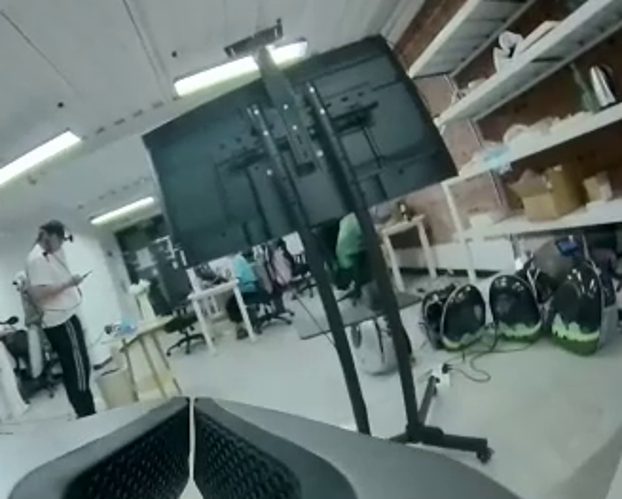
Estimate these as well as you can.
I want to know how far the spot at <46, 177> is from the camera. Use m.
2.29 m
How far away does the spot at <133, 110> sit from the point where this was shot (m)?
2.54 m
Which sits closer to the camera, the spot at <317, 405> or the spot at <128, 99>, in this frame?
the spot at <317, 405>
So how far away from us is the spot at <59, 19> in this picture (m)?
1.11 m
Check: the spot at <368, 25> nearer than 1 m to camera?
no
